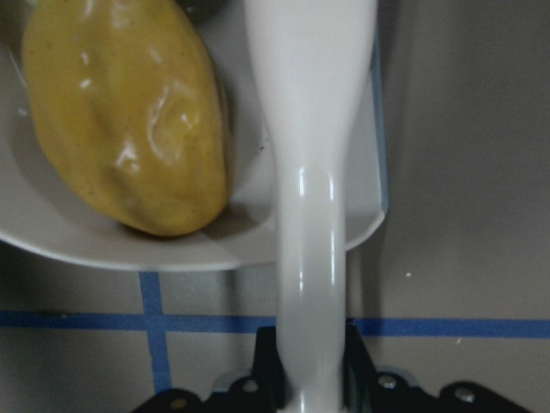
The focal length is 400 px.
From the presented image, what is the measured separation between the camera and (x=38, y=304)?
0.209 m

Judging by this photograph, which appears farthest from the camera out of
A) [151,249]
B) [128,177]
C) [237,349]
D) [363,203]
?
[237,349]

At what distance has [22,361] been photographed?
0.220 m

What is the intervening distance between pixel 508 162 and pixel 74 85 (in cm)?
16.7

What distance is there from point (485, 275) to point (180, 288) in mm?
144

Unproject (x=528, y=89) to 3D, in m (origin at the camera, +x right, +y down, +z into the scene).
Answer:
(0.101, -0.047, 0.159)

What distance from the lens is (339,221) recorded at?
124 millimetres

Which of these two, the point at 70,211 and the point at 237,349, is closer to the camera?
the point at 70,211

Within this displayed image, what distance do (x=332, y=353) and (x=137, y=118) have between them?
0.097 metres

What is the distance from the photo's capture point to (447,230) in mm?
177

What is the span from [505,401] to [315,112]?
9.3 cm

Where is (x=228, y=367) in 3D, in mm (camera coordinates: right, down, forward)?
(-25, 83, 208)

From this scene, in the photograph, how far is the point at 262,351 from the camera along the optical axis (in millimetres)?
138

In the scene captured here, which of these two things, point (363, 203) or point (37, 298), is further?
point (37, 298)

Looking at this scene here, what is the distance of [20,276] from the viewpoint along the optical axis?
205 mm

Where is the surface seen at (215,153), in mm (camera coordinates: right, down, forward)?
(-21, -19, 138)

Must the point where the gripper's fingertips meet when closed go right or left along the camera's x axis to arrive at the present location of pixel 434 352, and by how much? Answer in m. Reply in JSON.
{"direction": "right", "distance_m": 0.065}

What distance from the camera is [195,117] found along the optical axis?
0.421 feet

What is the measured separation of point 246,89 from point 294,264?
8.5 cm

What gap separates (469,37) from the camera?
6.13 inches

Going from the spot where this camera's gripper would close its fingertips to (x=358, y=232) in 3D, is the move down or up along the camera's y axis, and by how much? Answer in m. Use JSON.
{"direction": "up", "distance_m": 0.047}

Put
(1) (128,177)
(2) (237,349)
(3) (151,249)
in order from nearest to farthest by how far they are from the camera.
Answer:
(1) (128,177)
(3) (151,249)
(2) (237,349)

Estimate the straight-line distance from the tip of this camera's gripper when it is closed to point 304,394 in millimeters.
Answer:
32

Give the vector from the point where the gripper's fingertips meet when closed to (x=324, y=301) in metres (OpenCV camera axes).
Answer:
(0.003, -0.028, -0.035)

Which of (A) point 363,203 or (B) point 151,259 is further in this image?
(A) point 363,203

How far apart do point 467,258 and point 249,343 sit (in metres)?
0.112

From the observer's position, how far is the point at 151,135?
4.99 inches
